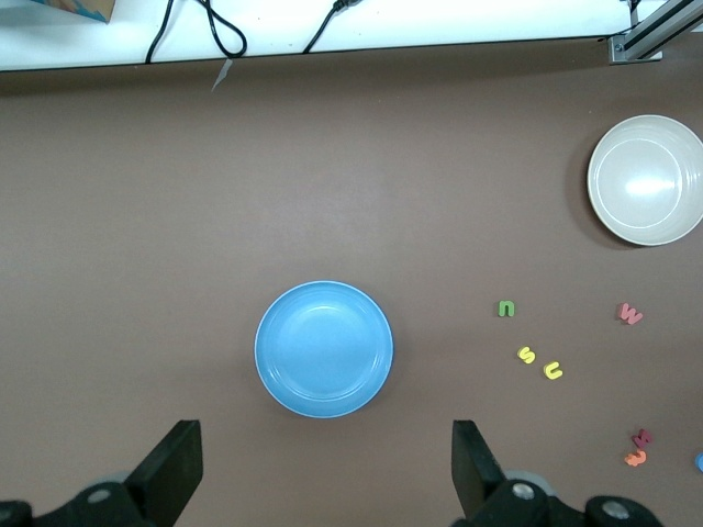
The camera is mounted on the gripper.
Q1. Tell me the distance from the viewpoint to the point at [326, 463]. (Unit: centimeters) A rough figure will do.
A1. 64 cm

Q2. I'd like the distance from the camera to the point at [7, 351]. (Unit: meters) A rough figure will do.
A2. 0.61 m

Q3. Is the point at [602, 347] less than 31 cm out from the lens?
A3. No

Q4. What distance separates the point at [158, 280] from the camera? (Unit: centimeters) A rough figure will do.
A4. 62 cm

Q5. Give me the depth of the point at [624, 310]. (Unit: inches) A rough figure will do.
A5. 26 in

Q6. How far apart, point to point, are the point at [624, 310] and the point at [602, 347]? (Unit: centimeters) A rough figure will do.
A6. 7 cm

